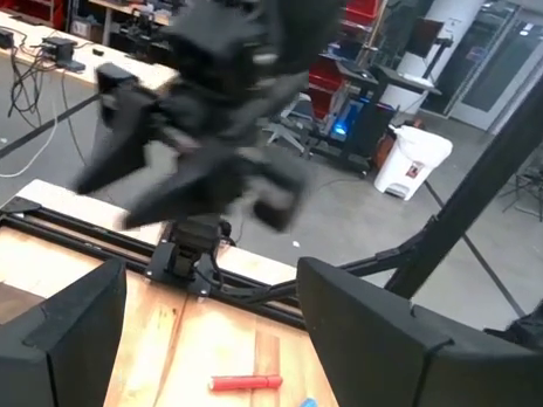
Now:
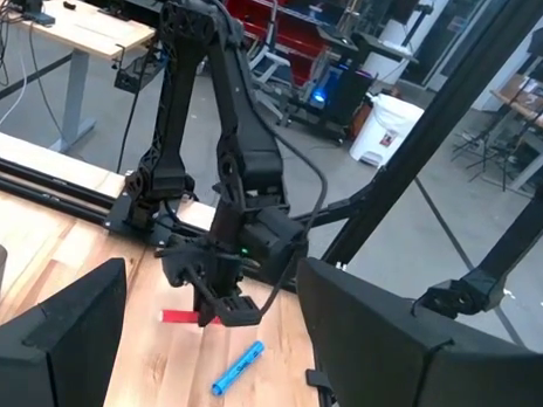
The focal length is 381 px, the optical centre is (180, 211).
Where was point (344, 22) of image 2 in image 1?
[362, 57]
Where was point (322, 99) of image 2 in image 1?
[343, 132]
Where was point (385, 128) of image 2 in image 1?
[411, 159]
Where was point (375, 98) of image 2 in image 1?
[398, 130]
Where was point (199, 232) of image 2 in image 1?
[241, 280]
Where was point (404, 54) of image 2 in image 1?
[425, 86]
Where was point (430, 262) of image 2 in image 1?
[468, 298]
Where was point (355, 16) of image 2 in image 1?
[373, 51]
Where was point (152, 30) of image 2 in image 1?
[176, 73]
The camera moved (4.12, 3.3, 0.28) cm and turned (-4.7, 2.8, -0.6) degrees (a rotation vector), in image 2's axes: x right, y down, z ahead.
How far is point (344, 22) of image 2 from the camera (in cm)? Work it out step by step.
Match in image 1: (362, 57)
Lens distortion: small
Without the rotation = (362, 57) rotated by (4.7, -2.8, 0.6) degrees = (348, 25)
Parallax in x = 348 - 344 = 4 px, too small to triangulate
Estimated depth ≈ 365.7 cm
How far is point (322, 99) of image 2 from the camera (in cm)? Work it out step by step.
Match in image 1: (343, 132)
Lens distortion: small
Without the rotation = (343, 132) rotated by (4.7, -2.8, 0.6) degrees = (325, 102)
Parallax in x = 325 - 322 = 3 px, too small to triangulate
Estimated depth ≈ 387.6 cm
